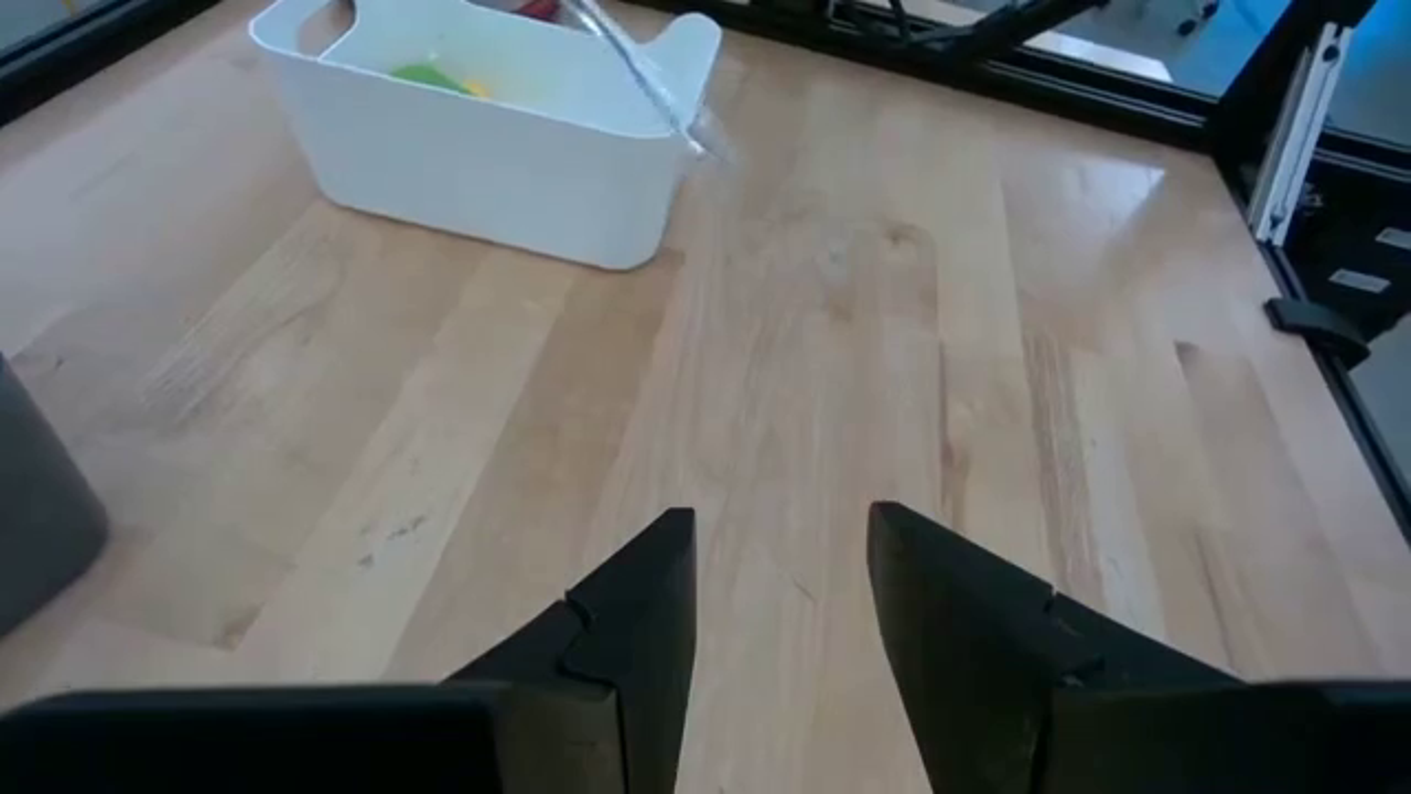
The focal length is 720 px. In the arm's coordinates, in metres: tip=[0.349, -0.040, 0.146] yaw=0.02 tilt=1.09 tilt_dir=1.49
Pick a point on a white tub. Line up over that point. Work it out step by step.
White tub: at (477, 164)
Going straight down, the gripper lands at: (648, 786)
Gap right in the image ≈ -0.101 m
Gap up in the image ≈ 0.239 m
Image right, in the arm's axes = (cos(yaw), sin(yaw)) = (cos(0.02), sin(0.02)) = (1.000, 0.020)
Image up, in the arm's axes = (-sin(yaw), cos(yaw)) = (-0.020, 1.000)
Move = gap right · image right + gap up · image up = -0.101 · (1.000, 0.020) + 0.239 · (-0.020, 1.000) = (-0.106, 0.237) m
Goal = tip + move = (0.349, -0.040) + (-0.106, 0.237) = (0.243, 0.197) m
Distance to move = √((-0.106)² + 0.237²) = 0.260 m
Lined up before the move (within 0.02 m)? 0.260 ≥ 0.02, so no
